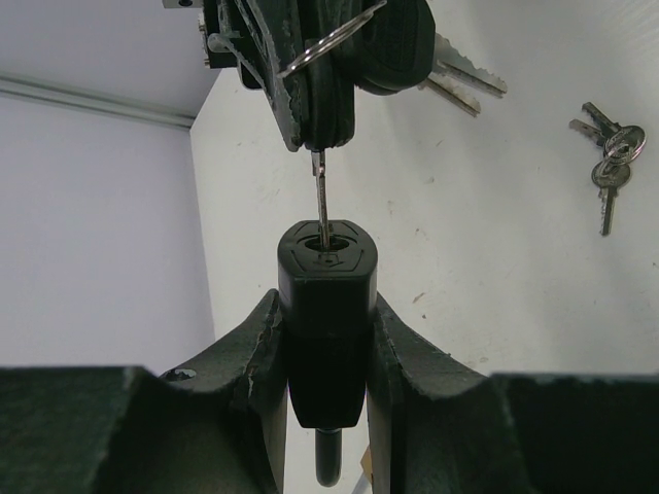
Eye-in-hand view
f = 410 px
Would a robot that picked up the key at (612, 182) and carried it to the black rectangular padlock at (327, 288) need to move it farther from the camera or closer to the camera?
closer

In the wrist camera image, does the key need to be moved right or left to be at the black rectangular padlock?
left

is a 4 centimeters opening between the fingers too small for the black rectangular padlock?
No.

Image-space vertical direction needed to move the key onto the black rectangular padlock: up or down?
down

